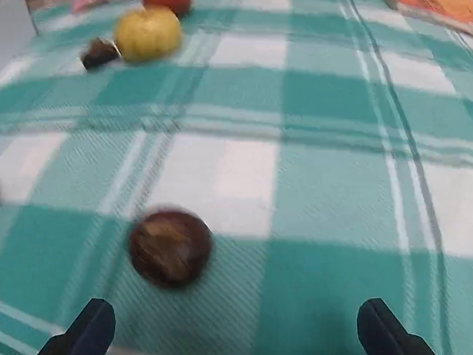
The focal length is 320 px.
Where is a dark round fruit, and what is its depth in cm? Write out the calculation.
Pixel: (170, 244)
Edge pixels: (129, 248), (210, 248)
Size in the image = 210 - 129 = 81 px
Physical size ≈ 3.9 cm
Distance = focal length · physical size / size in the image = 320 · 3.9 / 81 = 15.4 cm
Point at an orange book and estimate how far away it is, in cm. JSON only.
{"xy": [451, 9], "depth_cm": 36.5}
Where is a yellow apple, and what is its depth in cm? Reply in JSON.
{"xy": [147, 34], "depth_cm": 25.5}
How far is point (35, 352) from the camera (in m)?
0.131
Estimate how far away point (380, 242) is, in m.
0.160
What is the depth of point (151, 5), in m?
0.330
